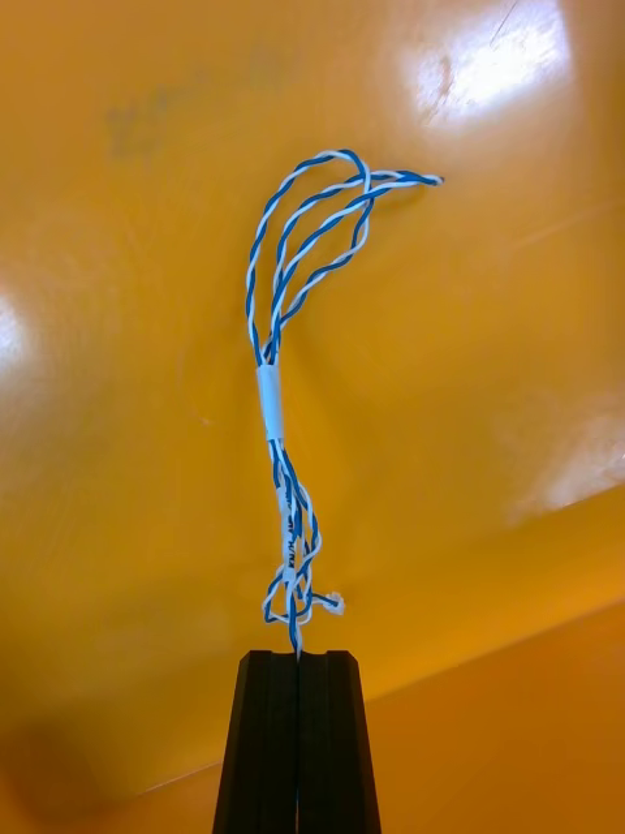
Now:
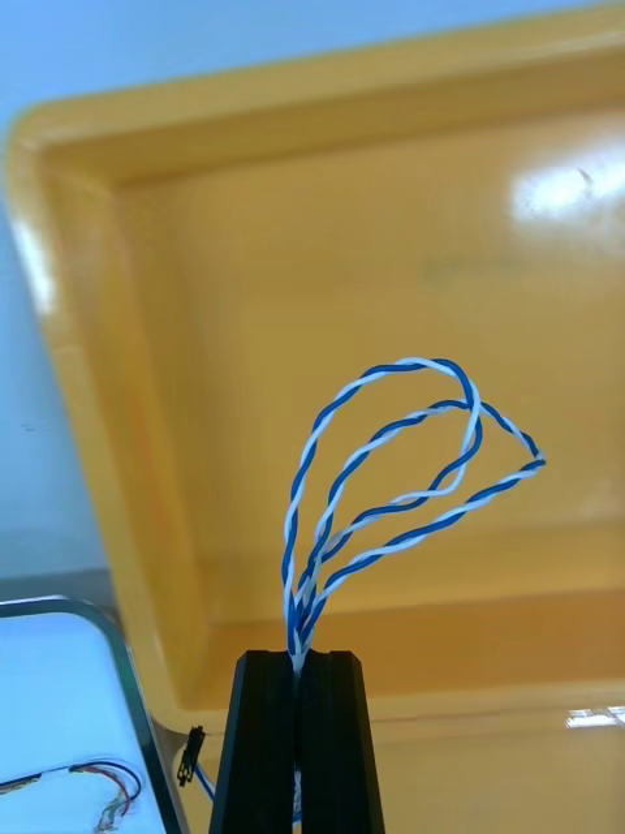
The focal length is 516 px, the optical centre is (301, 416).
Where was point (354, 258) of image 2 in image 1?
out of view
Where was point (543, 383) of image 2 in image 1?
[428, 282]
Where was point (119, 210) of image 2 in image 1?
out of view
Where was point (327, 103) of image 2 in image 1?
out of view
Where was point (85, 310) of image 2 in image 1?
out of view
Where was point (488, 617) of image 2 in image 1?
[473, 700]
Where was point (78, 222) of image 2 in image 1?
out of view
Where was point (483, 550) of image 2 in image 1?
[430, 596]
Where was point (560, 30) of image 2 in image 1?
out of view
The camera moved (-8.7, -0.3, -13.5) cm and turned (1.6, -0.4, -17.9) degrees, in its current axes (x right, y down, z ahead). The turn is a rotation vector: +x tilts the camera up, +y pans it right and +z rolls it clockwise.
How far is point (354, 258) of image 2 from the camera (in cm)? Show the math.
Same point in image 1: out of view, so can't triangulate
Estimated depth ≈ 26.9 cm
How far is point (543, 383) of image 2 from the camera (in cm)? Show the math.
Same point in image 1: (428, 282)
Lens distortion: small
Corrected for the turn = (428, 282) rotated by (-1.6, 0.4, 17.9) degrees = (464, 343)
Disparity in x = 464 - 543 = -79 px
Pixels from centre = 464 - 301 = 163 px
Depth = (focal length × move right - pixels from centre × move ahead) / disparity = (516 × (-8.7) - 163 × (-13.5)) / (-79) = (-4489.2 - (-2200.5)) / (-79) = -2288.7 / (-79) = 29.0 cm
